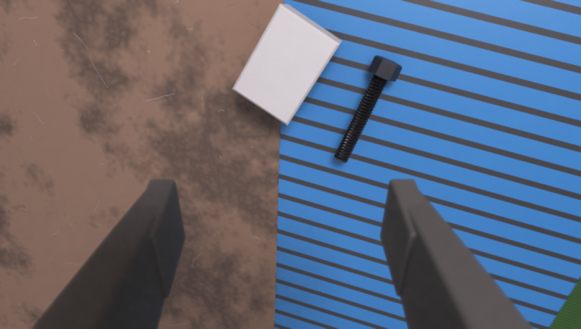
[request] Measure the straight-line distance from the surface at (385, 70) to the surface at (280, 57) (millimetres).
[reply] about 49 mm
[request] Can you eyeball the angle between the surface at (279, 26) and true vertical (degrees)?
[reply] about 90°
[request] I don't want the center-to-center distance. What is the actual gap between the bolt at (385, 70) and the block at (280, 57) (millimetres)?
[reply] about 17 mm
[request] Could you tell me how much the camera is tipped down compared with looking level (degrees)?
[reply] about 67°
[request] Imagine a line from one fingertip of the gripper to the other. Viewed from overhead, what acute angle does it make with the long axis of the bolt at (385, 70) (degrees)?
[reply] about 68°
